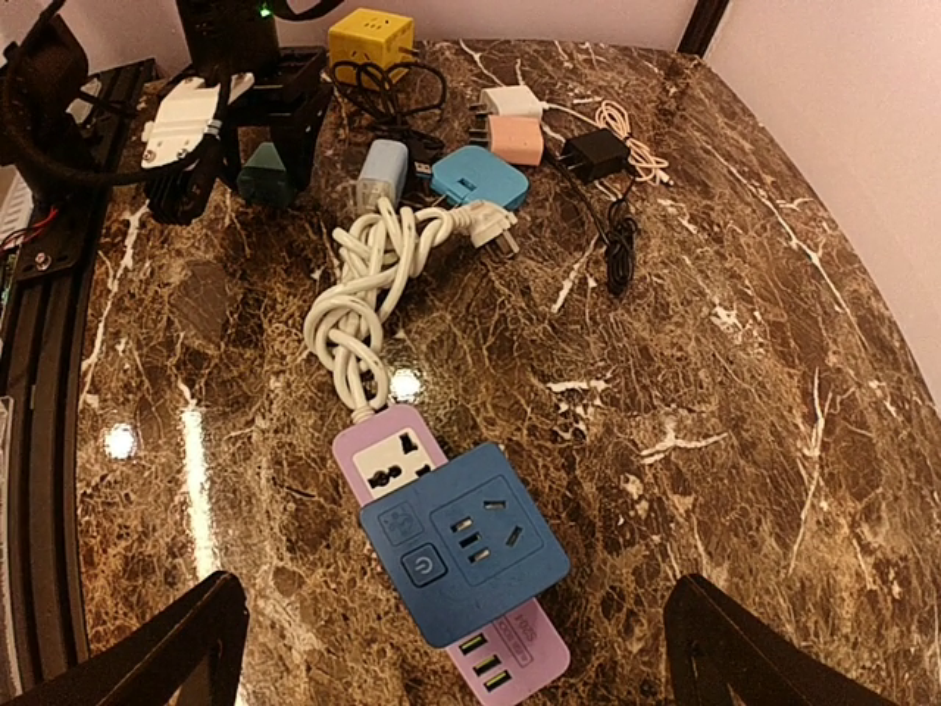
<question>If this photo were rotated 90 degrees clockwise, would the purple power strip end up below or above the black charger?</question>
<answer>above</answer>
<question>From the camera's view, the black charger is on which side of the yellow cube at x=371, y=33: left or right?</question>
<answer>right</answer>
